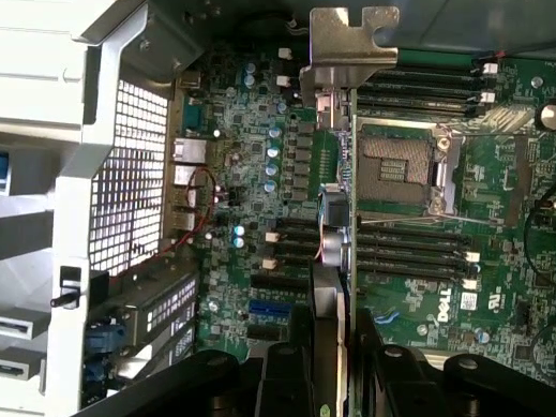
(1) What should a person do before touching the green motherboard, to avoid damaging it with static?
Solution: Ground themselves
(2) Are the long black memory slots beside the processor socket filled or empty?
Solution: Empty
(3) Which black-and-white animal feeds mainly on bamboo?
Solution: The giant panda
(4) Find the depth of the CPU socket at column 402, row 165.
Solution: Around 309 mm
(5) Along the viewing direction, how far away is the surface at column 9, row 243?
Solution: Around 320 mm
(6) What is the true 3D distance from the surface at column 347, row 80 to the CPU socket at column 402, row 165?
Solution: Around 188 mm
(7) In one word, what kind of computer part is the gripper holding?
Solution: Card
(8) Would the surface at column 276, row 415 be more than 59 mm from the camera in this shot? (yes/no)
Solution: Yes
